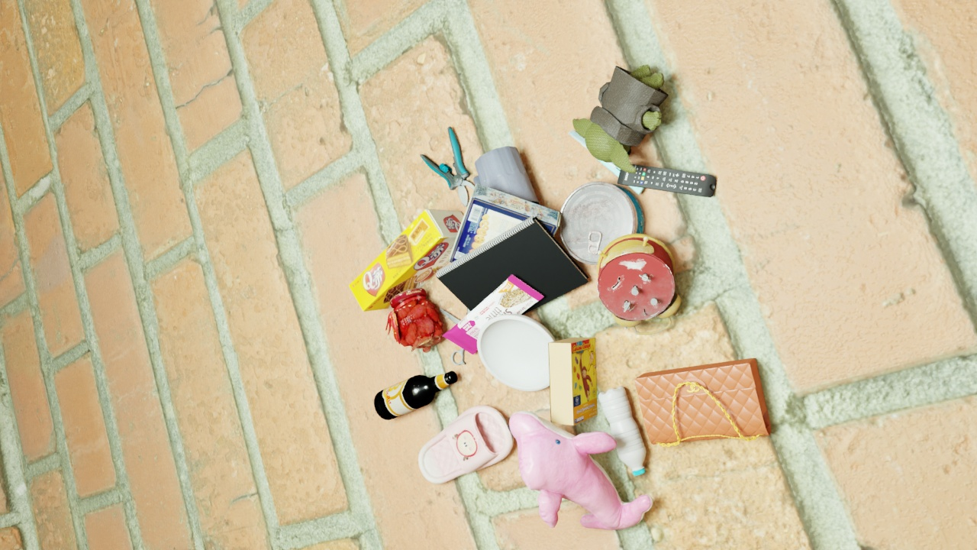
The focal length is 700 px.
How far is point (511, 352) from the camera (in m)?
1.156
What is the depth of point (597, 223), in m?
1.086
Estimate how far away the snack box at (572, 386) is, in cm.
111.8
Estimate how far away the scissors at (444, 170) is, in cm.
127.6
